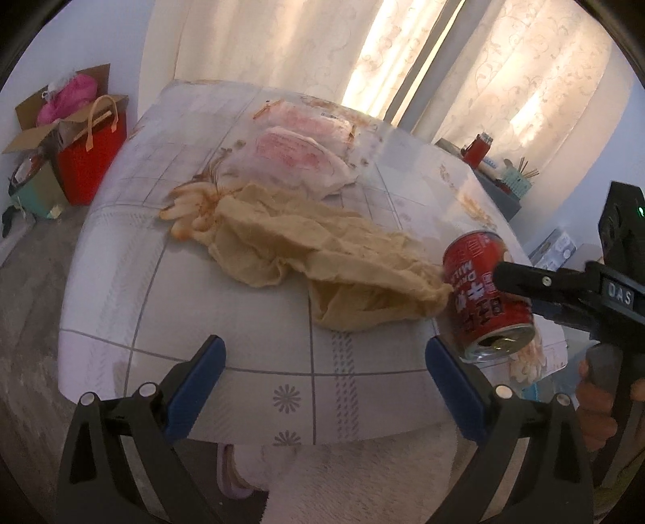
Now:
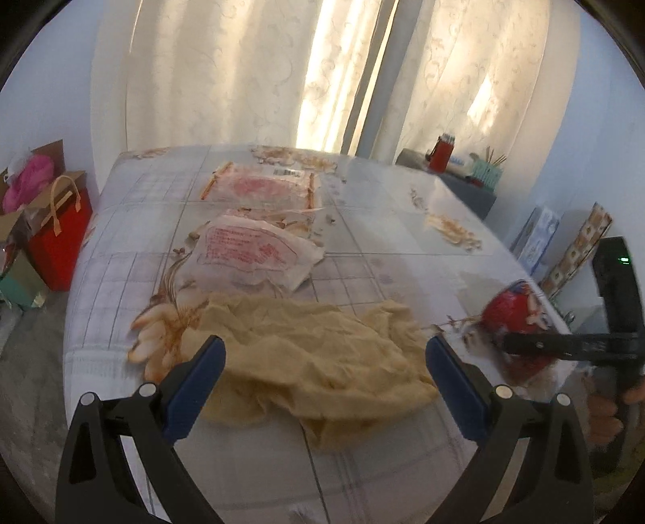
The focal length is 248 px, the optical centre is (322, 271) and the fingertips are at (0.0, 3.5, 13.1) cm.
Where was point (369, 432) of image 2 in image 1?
[372, 317]
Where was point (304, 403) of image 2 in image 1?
[322, 266]
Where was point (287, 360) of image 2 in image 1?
[312, 233]
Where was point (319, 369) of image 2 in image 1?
[340, 243]
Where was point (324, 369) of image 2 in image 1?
[344, 245]
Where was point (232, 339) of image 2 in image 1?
[265, 212]
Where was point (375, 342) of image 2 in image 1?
[391, 243]
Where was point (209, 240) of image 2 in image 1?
[260, 141]
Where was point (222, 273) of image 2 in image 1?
[265, 168]
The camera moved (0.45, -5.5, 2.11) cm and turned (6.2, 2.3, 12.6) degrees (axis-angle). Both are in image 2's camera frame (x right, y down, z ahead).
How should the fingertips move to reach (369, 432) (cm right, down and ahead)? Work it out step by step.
Same point in image 1: (372, 317)
Lens distortion: too large to triangulate
Depth by eye ≈ 11.7 cm
Right of the camera ≈ 2.6 cm
Down from the camera ≈ 9.1 cm
From the fingertips = (right, down, depth) − fingertips = (2.6, 9.1, 11.7) − (0.0, 3.5, 13.1) = (2.6, 5.6, -1.4) cm
Is that point where the fingertips would close? no
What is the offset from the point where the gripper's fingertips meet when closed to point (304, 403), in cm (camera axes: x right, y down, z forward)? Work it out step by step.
Same point in image 1: (322, 266)
Lens distortion: too large to triangulate
Depth by eye ≈ 11.2 cm
Right of the camera ≈ -0.9 cm
Down from the camera ≈ 6.7 cm
From the fingertips = (right, down, depth) − fingertips = (-0.9, 6.7, 11.2) − (0.0, 3.5, 13.1) = (-0.9, 3.2, -1.9) cm
Is that point where the fingertips would close? no
